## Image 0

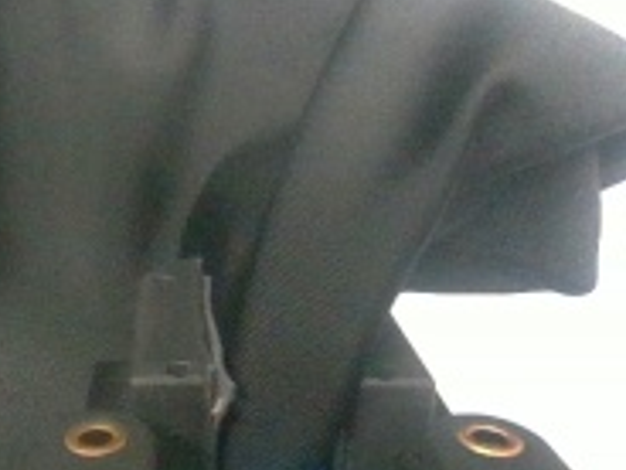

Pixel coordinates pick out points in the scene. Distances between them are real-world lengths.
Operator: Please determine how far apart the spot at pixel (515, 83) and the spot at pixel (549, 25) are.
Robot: 1.6 centimeters
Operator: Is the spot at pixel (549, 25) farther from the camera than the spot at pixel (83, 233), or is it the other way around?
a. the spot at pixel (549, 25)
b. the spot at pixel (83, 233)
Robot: b.
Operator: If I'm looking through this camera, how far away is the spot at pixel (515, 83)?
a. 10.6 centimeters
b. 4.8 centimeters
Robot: a.
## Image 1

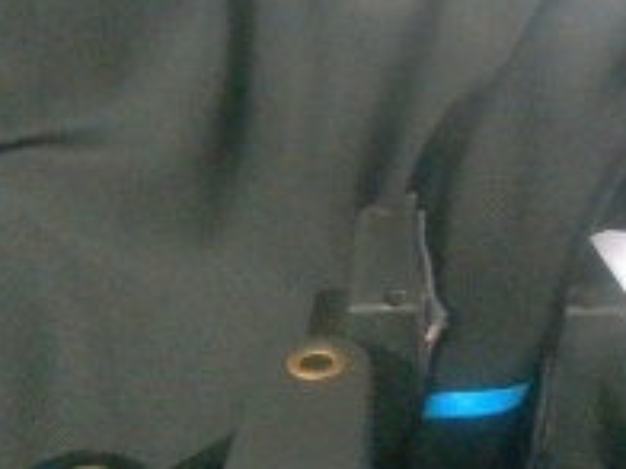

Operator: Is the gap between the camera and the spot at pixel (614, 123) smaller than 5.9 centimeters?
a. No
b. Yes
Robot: a.
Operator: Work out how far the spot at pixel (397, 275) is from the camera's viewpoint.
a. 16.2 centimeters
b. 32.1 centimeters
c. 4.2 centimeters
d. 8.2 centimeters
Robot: d.
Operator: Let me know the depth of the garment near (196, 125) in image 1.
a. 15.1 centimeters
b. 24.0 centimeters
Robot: a.
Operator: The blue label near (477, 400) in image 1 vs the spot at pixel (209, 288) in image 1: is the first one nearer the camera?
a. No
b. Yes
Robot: b.
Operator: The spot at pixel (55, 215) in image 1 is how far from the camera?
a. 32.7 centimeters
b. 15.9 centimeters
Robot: b.
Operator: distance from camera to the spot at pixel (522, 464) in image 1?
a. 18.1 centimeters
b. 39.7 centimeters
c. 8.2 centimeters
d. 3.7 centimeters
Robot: c.
